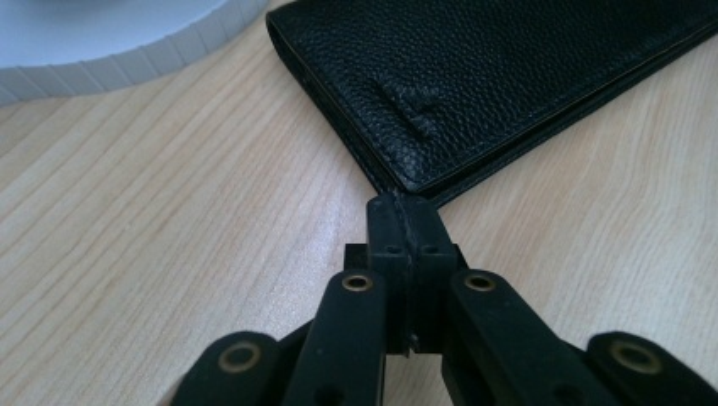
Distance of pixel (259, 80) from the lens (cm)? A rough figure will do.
14 centimetres.
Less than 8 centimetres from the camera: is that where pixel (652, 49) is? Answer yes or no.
No.
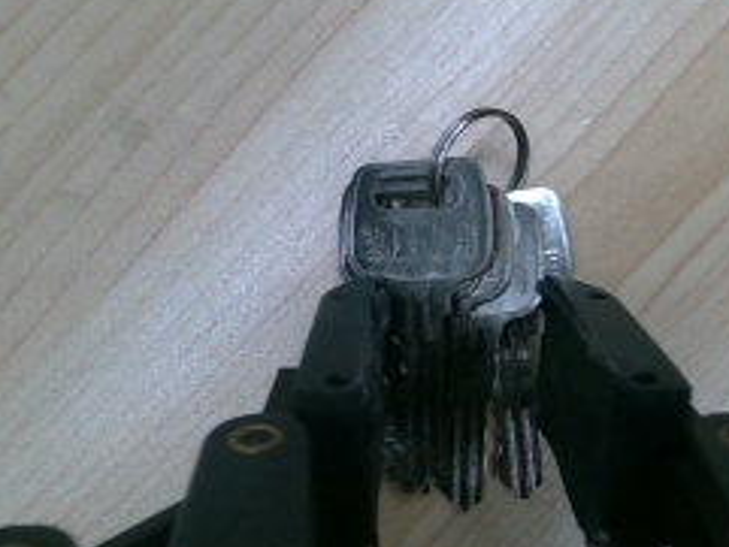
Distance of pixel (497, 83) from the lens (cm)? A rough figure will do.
11 centimetres.
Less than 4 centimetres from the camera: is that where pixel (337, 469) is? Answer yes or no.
No.
